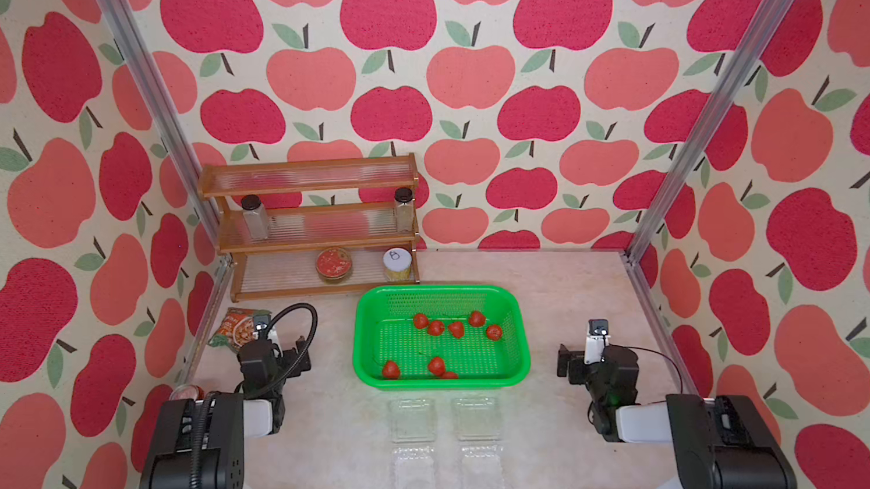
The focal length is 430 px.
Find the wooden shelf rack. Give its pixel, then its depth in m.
(288, 228), 1.168 m
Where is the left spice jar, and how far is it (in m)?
(253, 206), 0.984 m
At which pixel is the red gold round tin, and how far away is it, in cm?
(333, 265), 113.8 cm
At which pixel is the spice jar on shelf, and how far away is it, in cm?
(404, 203), 100.2 cm
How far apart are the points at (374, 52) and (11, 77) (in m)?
0.59
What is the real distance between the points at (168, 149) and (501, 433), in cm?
97.8
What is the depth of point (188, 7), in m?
0.80
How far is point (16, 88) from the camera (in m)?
0.59
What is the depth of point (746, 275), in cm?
85.1
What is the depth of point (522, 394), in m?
0.95
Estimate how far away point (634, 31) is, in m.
0.84
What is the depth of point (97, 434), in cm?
76.5
